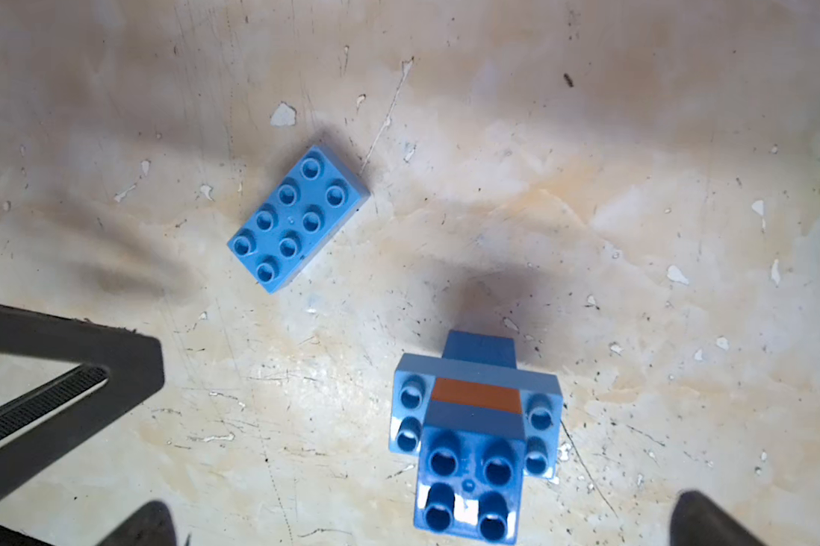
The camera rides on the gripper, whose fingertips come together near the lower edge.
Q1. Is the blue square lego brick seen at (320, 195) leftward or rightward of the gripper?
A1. left

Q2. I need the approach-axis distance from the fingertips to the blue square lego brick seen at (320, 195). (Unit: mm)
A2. 152 millimetres

